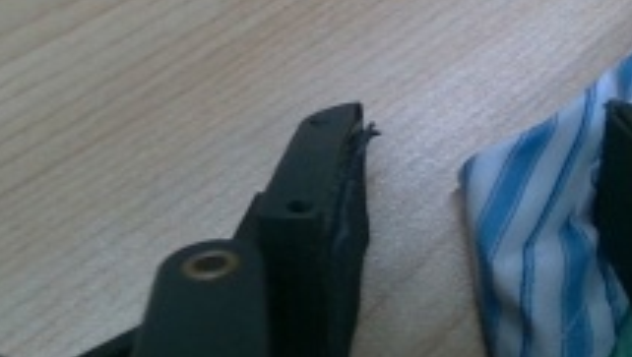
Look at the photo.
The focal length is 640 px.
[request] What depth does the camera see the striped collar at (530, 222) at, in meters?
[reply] 0.094 m
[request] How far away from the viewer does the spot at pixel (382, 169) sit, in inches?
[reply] 4.5 in
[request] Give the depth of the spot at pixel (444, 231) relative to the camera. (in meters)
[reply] 0.110 m
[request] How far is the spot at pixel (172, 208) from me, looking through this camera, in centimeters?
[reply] 11.6 cm
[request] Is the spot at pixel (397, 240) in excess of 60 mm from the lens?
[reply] Yep
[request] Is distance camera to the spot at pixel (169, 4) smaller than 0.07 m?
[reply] Nope
